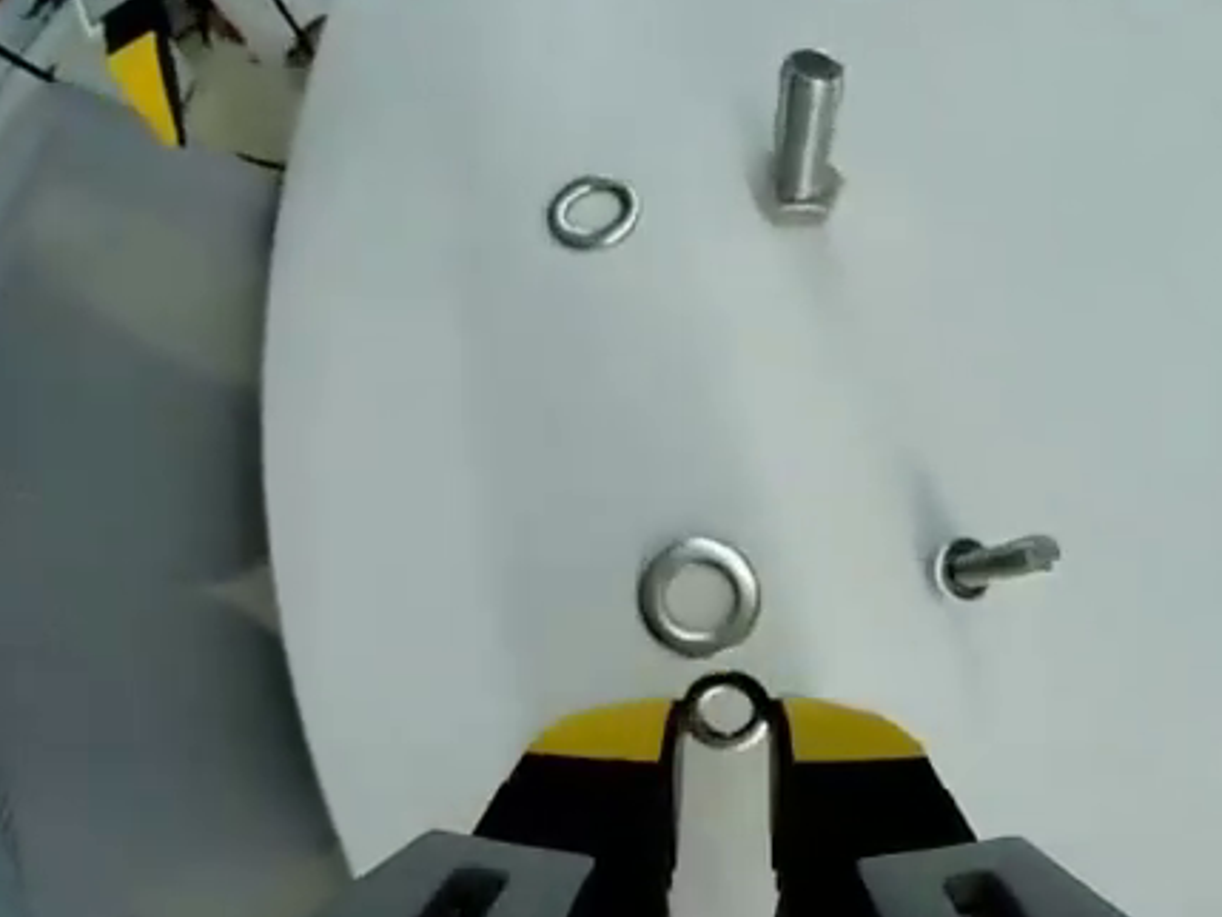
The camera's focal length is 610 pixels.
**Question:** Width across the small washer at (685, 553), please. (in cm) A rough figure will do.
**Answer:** 3 cm.

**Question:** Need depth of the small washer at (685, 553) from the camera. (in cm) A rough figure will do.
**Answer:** 18 cm.

